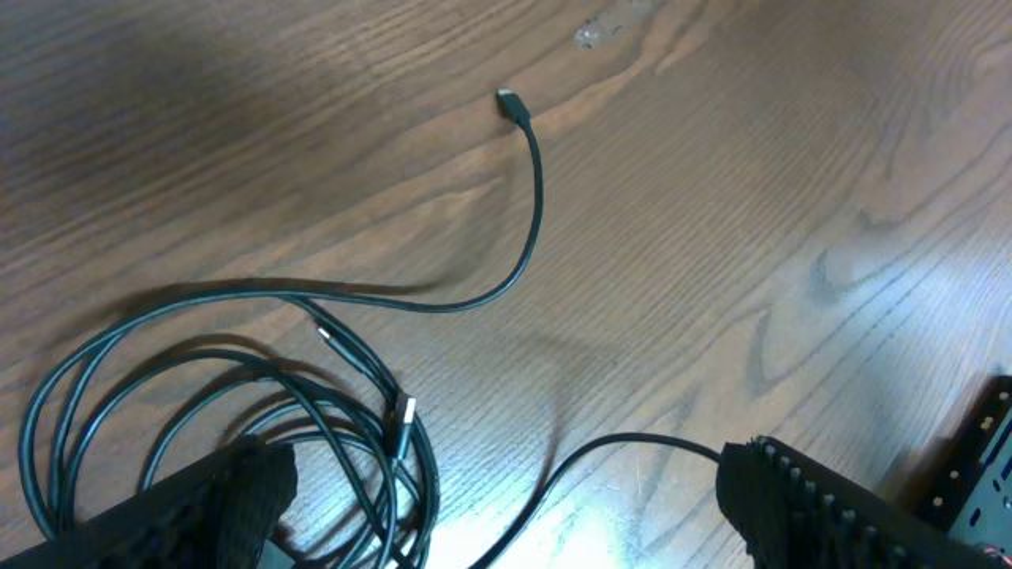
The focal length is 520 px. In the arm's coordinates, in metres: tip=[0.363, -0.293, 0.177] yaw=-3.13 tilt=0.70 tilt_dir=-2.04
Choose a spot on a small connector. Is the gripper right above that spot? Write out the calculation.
Small connector: pixel (514, 111)
Spot straight below the gripper: (378, 399)
Offset right in the picture ≈ 0.070 m
Offset up in the picture ≈ 0.167 m
Picture right, in the arm's axes = (cos(yaw), sin(yaw)) = (cos(-3.13), sin(-3.13)) = (-1.000, -0.012)
Picture up, in the arm's axes = (-sin(yaw), cos(yaw)) = (0.012, -1.000)
Move = offset right × picture right + offset up × picture up = 0.070 × (-1.000, -0.012) + 0.167 × (0.012, -1.000) = (-0.068, -0.168) m
Target = tip + move = (0.363, -0.293) + (-0.068, -0.168) = (0.295, -0.461) m
Length of the move = √((-0.068)² + (-0.168)²) = 0.181 m
Lined up (within 0.02 m)? 0.181 ≥ 0.02, so no
